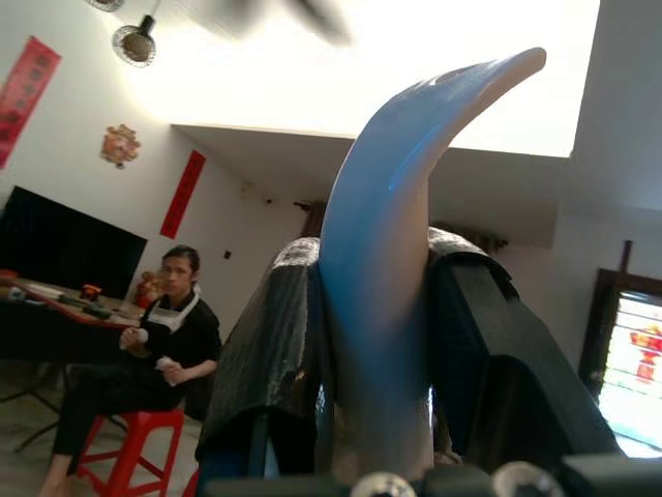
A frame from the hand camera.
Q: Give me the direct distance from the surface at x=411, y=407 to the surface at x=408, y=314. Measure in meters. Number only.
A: 0.019
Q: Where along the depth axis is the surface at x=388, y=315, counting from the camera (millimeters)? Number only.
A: 74
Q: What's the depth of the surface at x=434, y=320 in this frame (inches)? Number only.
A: 2.9
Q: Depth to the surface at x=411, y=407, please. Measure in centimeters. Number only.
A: 7.9
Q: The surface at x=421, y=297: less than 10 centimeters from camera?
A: yes
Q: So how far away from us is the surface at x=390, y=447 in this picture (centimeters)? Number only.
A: 8.0
